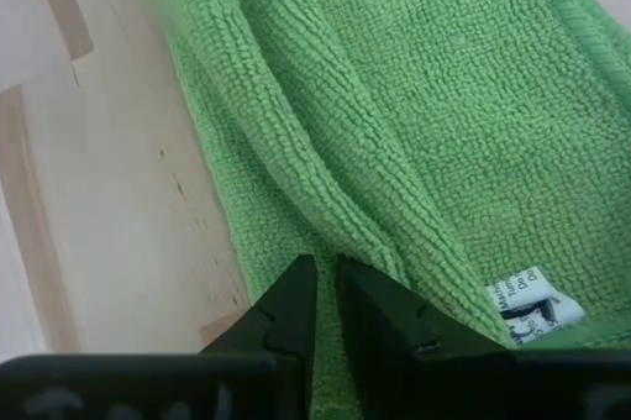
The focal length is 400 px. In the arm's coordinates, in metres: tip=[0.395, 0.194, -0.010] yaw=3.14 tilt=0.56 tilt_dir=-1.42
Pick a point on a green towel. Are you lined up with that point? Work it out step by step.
Green towel: pixel (317, 240)
Where the gripper would land: (326, 267)
Error right in the image ≈ -0.002 m
Error up in the image ≈ 0.007 m
Image right, in the arm's axes = (cos(yaw), sin(yaw)) = (cos(3.14), sin(3.14)) = (-1.000, 0.002)
Image up, in the arm's axes = (-sin(yaw), cos(yaw)) = (-0.002, -1.000)
Move = error right · image right + error up · image up = -0.002 · (-1.000, 0.002) + 0.007 · (-0.002, -1.000) = (0.002, -0.007) m
Target = tip + move = (0.395, 0.194) + (0.002, -0.007) = (0.397, 0.187) m
Distance to move = √(0.002² + (-0.007)²) = 0.007 m
Lined up (within 0.02 m)? 0.007 < 0.02, so yes
